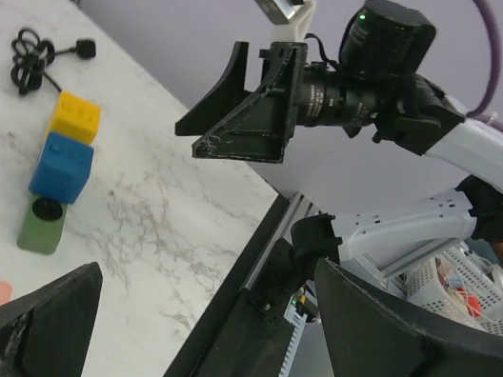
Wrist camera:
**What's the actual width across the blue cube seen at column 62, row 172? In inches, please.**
I'd say 2.2 inches.

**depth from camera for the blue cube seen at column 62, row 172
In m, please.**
0.445 meters from the camera.

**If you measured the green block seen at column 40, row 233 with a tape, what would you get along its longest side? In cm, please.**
around 7.0 centimeters

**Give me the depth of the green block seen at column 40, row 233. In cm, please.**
Roughly 44.8 centimeters from the viewpoint.

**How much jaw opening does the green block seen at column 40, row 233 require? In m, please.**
Probably around 0.046 meters.

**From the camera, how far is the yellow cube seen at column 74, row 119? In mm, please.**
Approximately 501 millimeters.

